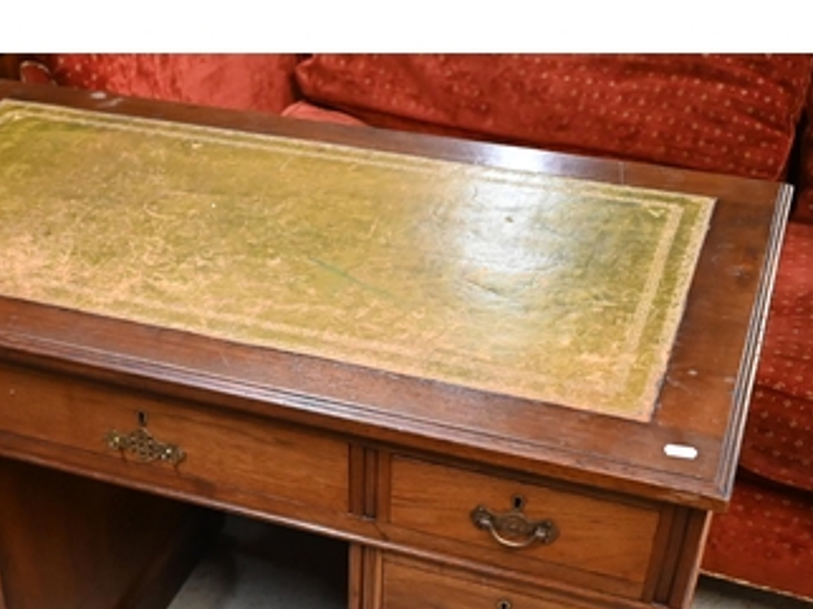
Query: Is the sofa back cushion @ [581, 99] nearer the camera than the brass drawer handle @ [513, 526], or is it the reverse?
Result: The brass drawer handle is closest.
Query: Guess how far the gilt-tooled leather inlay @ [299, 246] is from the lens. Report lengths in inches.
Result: I'd estimate 87.5 in.
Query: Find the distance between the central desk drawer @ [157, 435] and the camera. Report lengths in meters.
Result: Looks like 2.126 m.
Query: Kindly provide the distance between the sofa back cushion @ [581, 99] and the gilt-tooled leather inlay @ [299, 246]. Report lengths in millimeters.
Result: Straight line: 901 mm.
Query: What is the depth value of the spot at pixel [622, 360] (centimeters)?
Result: Its depth is about 201.5 cm.
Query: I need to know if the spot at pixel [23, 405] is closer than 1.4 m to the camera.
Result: nope
